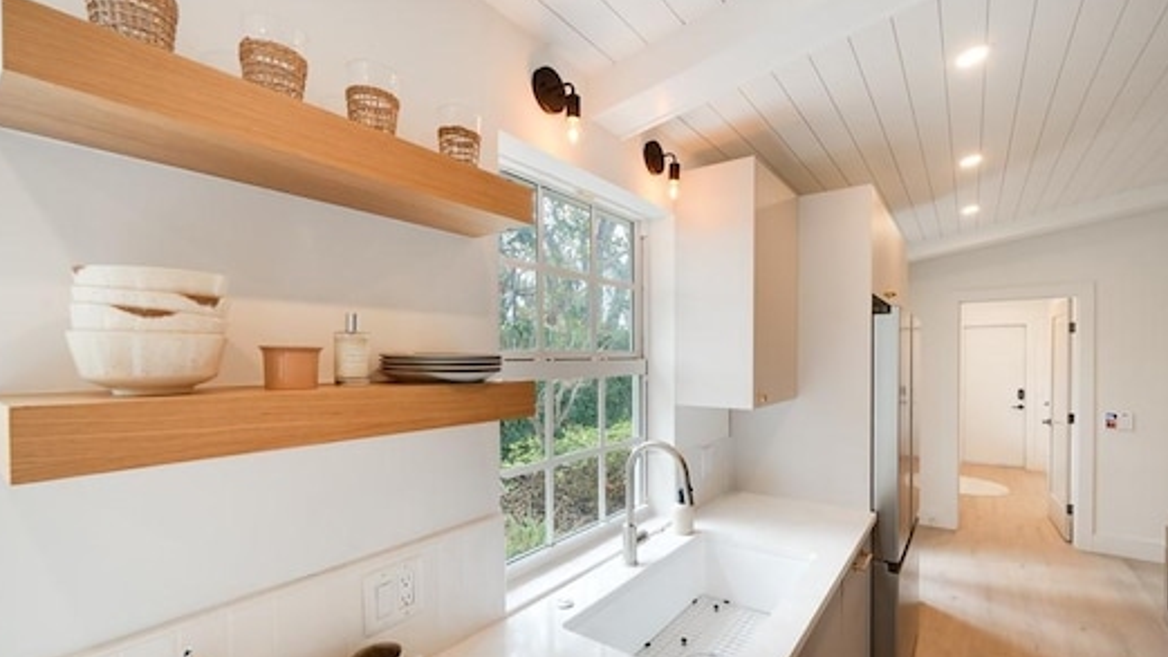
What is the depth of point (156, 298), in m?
0.571
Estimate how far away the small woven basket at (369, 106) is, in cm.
83.4
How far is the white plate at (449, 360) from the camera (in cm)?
89.9
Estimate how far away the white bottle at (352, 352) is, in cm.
84.0
